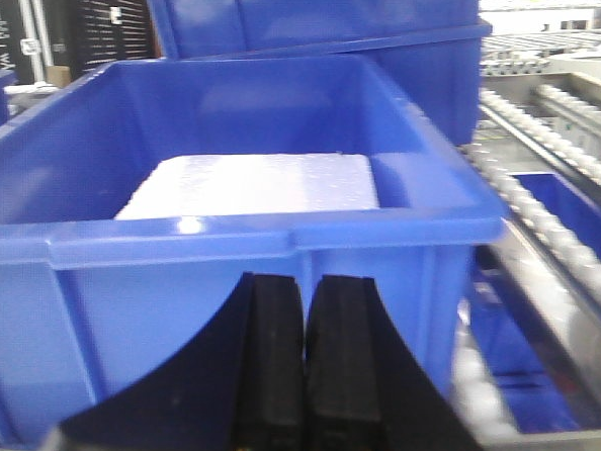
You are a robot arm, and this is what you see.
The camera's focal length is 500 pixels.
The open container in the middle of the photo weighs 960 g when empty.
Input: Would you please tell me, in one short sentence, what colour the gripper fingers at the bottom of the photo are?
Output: The gripper fingers are black.
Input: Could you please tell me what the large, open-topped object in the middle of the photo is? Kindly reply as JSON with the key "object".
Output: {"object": "bin"}
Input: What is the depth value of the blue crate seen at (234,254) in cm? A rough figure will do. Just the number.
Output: 25
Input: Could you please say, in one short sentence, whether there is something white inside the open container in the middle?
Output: Yes, there is something white inside the container.
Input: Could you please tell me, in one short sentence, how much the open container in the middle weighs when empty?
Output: It weighs 960 g when empty.
